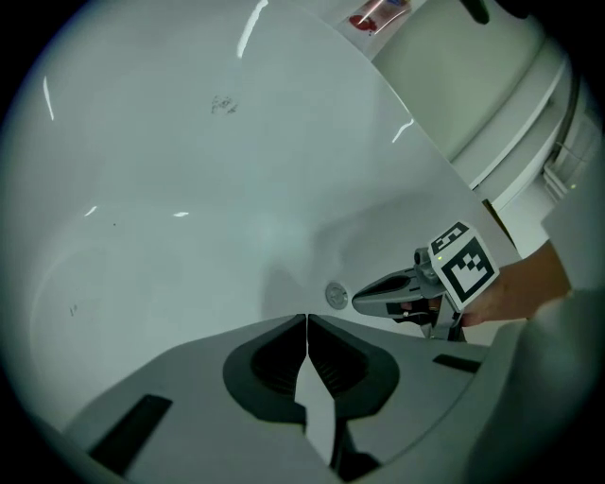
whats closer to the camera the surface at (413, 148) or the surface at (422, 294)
surface at (422, 294)
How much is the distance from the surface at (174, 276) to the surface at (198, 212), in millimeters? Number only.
143
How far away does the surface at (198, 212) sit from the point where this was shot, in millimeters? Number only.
260
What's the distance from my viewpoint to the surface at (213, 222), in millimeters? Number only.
278
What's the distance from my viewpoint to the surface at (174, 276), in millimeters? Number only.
226
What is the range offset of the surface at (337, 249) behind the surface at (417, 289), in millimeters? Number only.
245
